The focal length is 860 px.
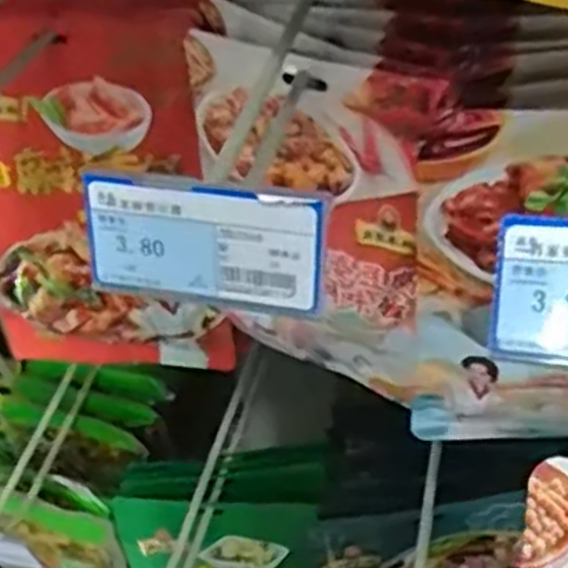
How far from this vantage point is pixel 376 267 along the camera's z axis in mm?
435

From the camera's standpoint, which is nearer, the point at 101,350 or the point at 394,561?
the point at 101,350

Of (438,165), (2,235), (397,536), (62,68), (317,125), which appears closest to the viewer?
(438,165)

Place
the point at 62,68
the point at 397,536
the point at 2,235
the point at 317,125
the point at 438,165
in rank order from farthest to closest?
the point at 397,536 → the point at 2,235 → the point at 62,68 → the point at 317,125 → the point at 438,165

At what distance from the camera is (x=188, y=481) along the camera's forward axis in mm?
657

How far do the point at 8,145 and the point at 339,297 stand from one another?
0.217 meters

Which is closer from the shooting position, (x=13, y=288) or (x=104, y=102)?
(x=104, y=102)

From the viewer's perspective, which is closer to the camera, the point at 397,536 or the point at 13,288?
the point at 13,288

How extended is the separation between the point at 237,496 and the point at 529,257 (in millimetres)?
460

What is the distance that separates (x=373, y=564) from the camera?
0.668 meters

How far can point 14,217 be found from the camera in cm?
52.9

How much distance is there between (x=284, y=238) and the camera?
0.878 feet

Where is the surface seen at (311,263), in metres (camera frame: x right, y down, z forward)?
(0.009, -0.006, 0.273)

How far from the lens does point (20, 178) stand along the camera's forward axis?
513 millimetres

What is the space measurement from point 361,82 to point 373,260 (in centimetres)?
9.2

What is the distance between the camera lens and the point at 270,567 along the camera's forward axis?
0.676m

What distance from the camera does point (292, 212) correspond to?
0.259 m

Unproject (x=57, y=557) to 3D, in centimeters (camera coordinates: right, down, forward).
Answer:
(-19.6, 23.6, 72.5)

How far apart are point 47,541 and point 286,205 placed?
56.5 cm

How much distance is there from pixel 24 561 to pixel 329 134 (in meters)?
0.425

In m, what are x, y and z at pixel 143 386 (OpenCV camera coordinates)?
(-0.130, 0.094, 0.783)

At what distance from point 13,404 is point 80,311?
30.5 centimetres

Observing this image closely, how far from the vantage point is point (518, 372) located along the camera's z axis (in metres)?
0.437
